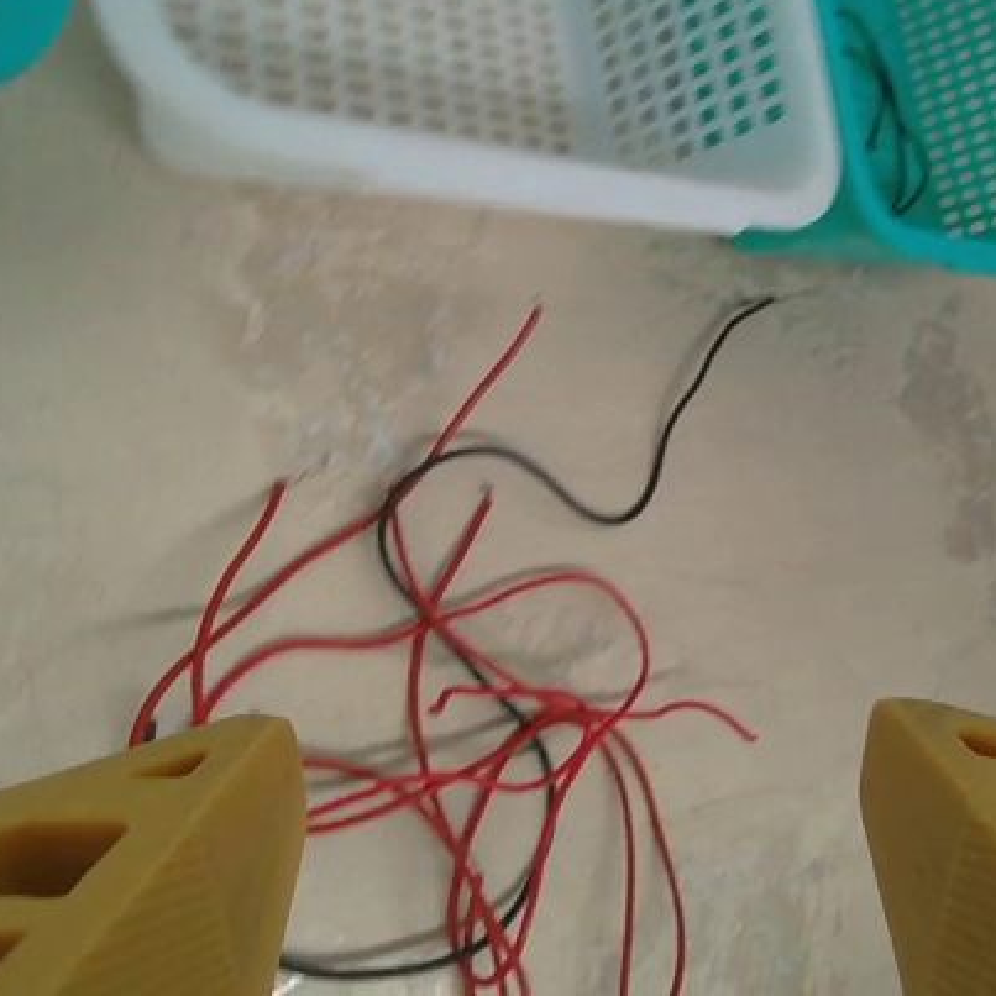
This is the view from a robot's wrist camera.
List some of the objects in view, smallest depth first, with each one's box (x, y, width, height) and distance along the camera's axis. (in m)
red wire: [131, 306, 623, 690], 0.330 m
black wire: [838, 7, 94, 210], 0.595 m

